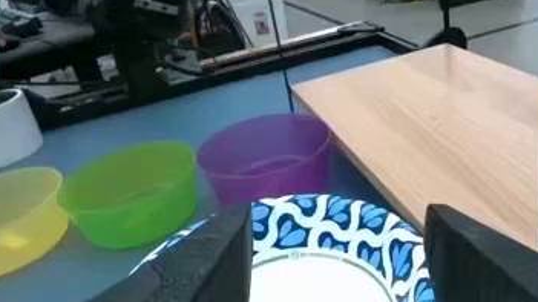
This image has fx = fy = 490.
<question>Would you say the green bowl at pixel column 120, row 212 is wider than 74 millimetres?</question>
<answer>Yes.</answer>
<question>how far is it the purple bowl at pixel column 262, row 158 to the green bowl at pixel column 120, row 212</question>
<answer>163 millimetres.</answer>
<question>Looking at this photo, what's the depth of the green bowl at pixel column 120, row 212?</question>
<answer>386 millimetres.</answer>
